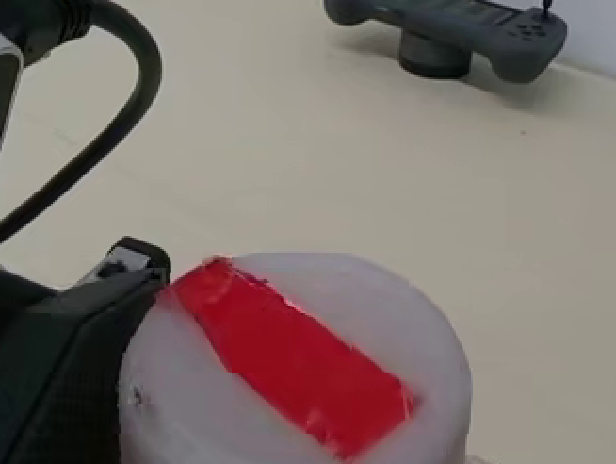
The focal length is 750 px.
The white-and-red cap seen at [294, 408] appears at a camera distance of 8.0 cm.
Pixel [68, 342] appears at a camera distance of 7.4 cm.
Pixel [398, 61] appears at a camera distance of 65.7 cm.
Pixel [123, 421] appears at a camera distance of 7.8 cm.
